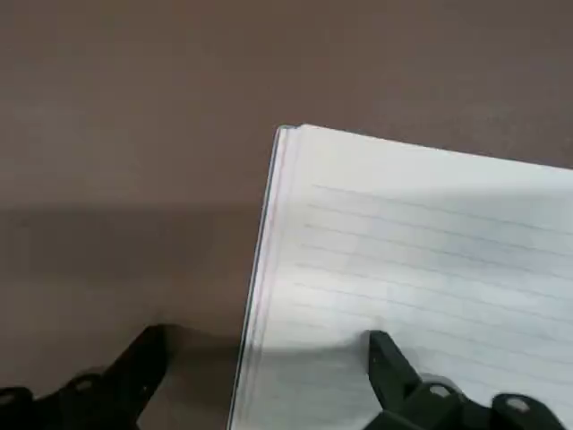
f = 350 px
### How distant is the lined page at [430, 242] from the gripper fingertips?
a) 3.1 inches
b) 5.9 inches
a)

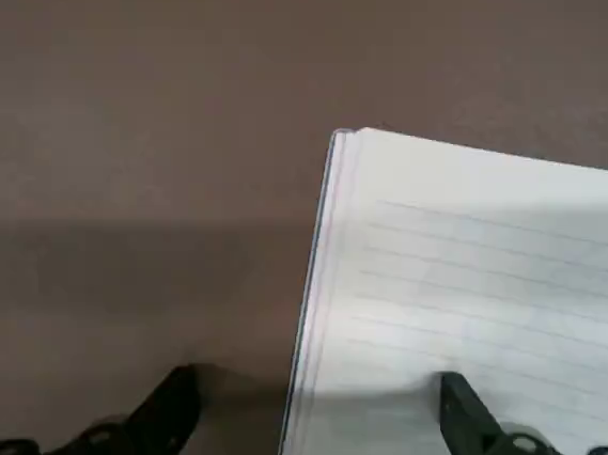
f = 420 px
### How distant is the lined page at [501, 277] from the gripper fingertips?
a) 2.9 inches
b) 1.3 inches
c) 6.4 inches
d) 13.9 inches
a)

